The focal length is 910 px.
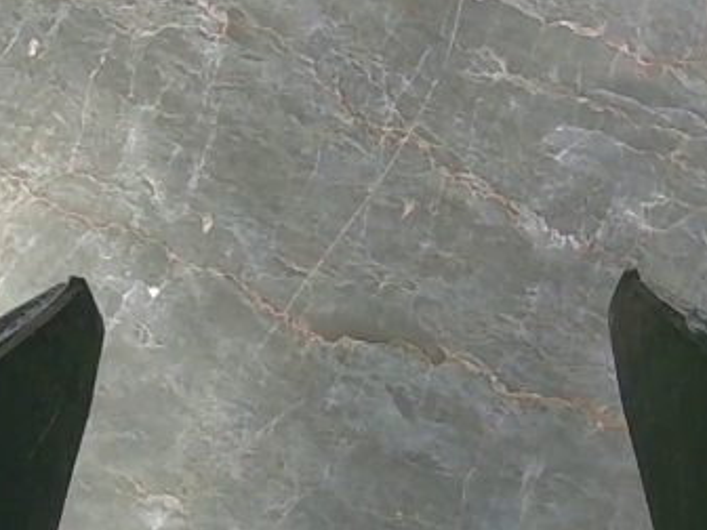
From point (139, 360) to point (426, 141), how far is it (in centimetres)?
10.2

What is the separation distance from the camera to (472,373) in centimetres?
25.9

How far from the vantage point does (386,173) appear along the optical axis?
26.3cm

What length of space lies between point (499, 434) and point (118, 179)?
0.129m

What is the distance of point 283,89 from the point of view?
26.4 cm

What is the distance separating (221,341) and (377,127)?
76 millimetres

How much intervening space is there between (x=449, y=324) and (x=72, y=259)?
10.8cm

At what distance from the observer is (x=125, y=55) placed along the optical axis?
26.2cm

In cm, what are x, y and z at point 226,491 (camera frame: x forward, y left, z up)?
(25.3, 3.5, -6.1)

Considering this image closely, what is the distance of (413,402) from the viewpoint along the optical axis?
25.8 centimetres

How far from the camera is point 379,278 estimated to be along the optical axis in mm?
260

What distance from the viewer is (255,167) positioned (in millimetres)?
261

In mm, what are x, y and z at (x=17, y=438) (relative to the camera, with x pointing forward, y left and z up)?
(118, 43, -22)

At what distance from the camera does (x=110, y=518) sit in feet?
0.824

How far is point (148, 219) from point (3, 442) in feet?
0.493

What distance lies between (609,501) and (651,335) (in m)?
0.140

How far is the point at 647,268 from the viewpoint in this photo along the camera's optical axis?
0.867 ft

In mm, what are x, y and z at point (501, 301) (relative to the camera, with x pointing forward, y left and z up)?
(261, -43, -10)
